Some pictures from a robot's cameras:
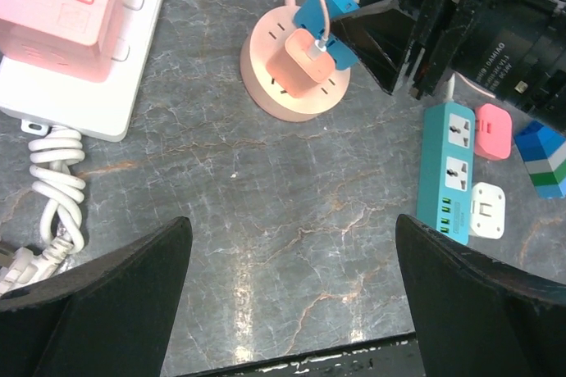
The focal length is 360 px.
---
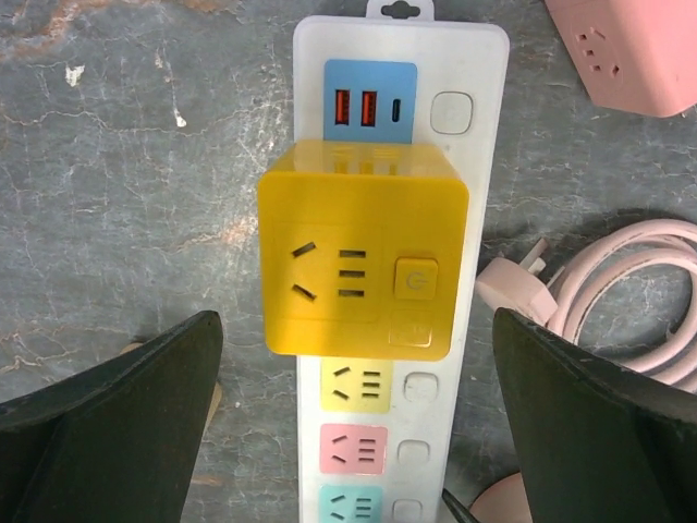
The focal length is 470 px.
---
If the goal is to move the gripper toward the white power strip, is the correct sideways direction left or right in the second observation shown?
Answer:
right
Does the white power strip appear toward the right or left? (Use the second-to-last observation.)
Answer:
left
